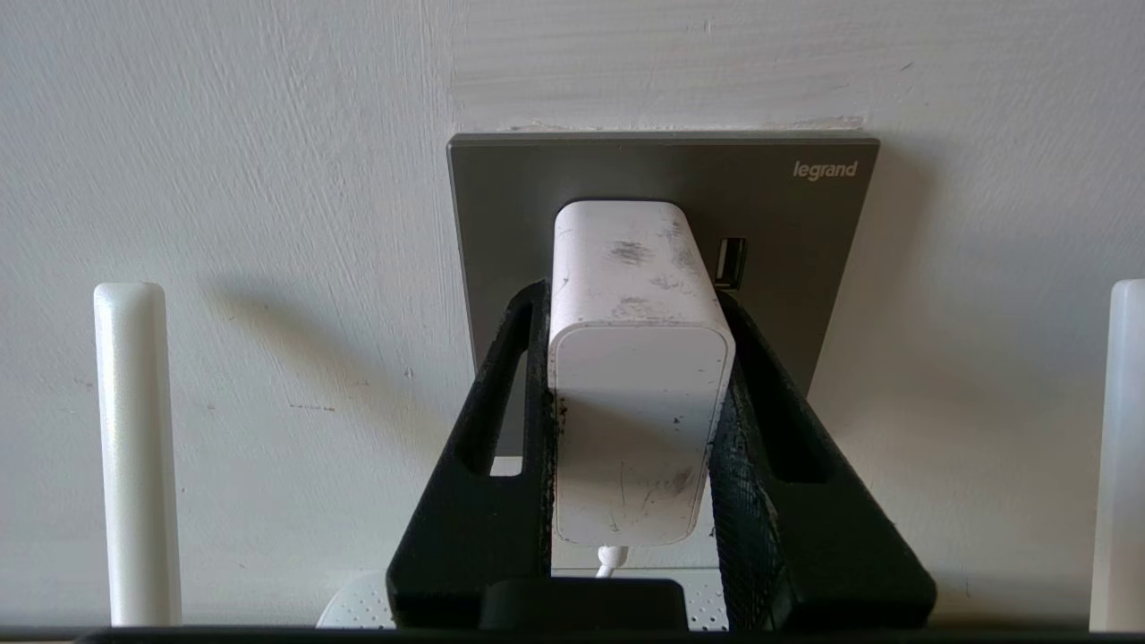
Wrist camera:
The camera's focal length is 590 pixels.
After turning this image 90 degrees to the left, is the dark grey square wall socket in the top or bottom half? top
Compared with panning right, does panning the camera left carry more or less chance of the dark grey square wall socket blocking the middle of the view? less
